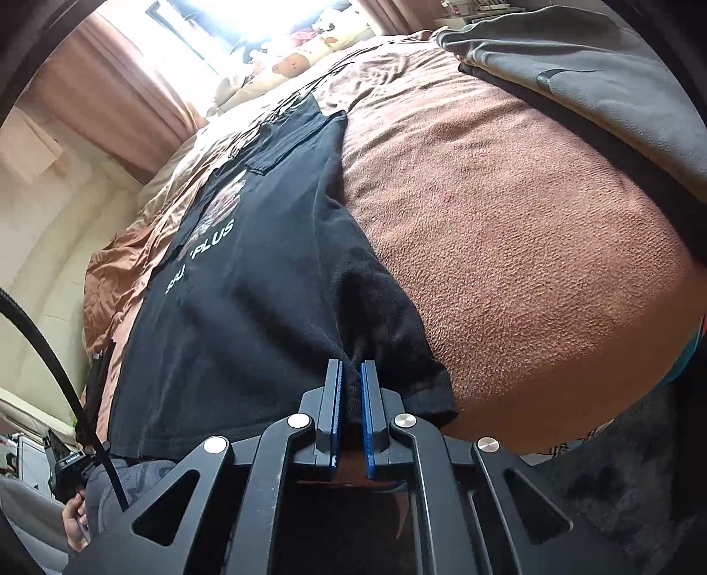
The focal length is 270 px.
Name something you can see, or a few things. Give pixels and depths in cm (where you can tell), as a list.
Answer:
- cream wall (40, 248)
- fuzzy rust-brown blanket (508, 230): 15.4 cm

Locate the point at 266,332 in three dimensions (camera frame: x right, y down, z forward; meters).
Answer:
(-0.066, 0.027, 0.211)

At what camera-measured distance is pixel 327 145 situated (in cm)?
32.9

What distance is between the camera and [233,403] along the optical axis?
196 mm

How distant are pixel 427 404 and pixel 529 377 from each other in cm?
5.5

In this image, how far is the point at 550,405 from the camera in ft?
0.355

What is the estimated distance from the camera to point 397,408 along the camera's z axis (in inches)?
3.55

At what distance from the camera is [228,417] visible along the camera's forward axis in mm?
192

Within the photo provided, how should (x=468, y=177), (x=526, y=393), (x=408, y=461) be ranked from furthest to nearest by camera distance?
(x=468, y=177), (x=526, y=393), (x=408, y=461)

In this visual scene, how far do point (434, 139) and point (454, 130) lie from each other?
2.5 centimetres

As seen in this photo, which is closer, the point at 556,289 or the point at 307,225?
the point at 556,289

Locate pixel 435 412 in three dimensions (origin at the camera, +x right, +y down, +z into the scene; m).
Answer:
(0.042, 0.057, 0.127)

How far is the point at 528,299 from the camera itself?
0.130 metres

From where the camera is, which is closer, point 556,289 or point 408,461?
point 408,461

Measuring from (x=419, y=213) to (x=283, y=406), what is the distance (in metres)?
0.169

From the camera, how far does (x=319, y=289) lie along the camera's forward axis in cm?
20.5

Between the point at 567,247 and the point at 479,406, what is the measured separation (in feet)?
0.346

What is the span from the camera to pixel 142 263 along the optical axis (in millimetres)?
724
